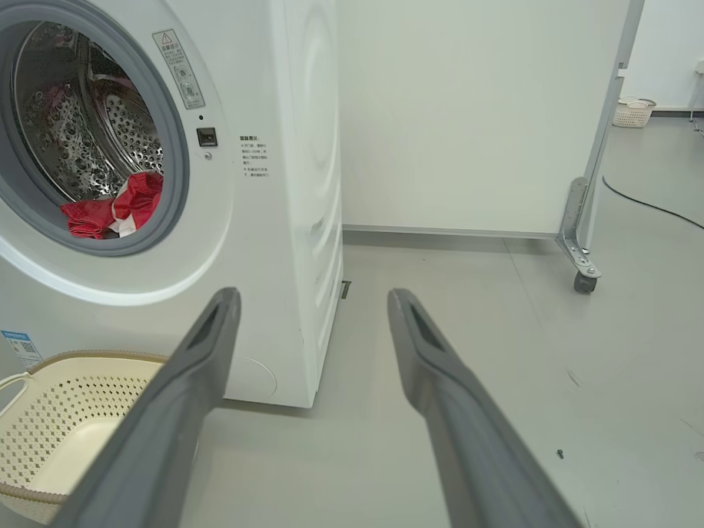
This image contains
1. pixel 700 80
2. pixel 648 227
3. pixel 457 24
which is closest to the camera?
pixel 457 24

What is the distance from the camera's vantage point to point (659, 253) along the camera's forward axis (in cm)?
111.5

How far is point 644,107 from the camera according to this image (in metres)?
2.325

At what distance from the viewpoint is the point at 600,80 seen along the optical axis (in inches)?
34.08

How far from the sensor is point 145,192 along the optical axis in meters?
0.556

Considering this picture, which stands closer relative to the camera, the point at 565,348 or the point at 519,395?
the point at 519,395

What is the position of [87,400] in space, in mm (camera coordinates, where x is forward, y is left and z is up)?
(583, 447, -232)

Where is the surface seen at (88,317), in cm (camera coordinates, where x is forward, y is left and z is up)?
(55.7, 42.3, -8.8)

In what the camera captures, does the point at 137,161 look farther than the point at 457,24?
No

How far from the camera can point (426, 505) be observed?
519 mm

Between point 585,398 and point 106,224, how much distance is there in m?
0.821

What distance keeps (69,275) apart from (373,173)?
2.442 feet

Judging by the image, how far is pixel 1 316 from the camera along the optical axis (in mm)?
581

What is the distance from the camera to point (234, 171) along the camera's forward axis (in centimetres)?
41.2

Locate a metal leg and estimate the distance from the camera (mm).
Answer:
(582, 277), 940 mm

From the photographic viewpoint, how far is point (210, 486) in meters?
0.519

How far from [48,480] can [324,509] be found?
1.384 ft

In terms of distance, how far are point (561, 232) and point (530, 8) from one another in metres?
0.531
